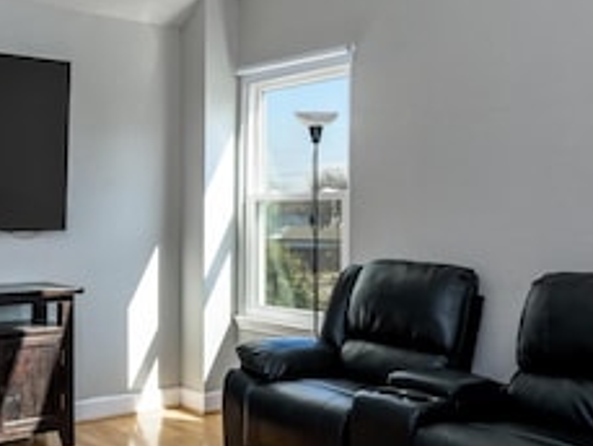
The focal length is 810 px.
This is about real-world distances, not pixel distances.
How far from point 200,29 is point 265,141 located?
0.80m

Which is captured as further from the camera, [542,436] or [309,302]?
[309,302]

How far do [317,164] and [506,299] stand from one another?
4.73 feet

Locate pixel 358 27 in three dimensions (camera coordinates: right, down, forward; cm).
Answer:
(30, -103, 436)

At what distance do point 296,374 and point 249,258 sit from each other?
5.00 feet

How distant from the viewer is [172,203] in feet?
16.9

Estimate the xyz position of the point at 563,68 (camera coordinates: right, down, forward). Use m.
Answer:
(1.08, -0.64, 3.54)

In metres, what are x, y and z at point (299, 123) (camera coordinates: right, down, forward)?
(-0.01, -0.60, 4.90)

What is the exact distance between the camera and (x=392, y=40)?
4.20 meters

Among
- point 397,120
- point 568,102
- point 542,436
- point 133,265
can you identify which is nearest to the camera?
point 542,436

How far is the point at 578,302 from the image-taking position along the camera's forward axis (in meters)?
3.18

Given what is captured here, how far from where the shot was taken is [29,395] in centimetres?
404

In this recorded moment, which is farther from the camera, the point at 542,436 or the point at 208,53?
the point at 208,53

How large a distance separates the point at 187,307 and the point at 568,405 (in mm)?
2623

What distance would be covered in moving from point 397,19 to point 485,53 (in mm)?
563

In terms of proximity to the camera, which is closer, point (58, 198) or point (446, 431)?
point (446, 431)

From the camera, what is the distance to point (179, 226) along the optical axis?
17.0 ft

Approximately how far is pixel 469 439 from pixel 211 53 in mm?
2932

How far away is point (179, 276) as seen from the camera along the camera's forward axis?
5.18m

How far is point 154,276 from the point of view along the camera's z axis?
5.04m

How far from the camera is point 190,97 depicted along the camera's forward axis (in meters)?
5.07

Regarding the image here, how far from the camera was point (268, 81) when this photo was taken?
5.05 meters

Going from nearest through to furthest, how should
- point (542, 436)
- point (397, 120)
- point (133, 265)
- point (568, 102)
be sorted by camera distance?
point (542, 436) < point (568, 102) < point (397, 120) < point (133, 265)
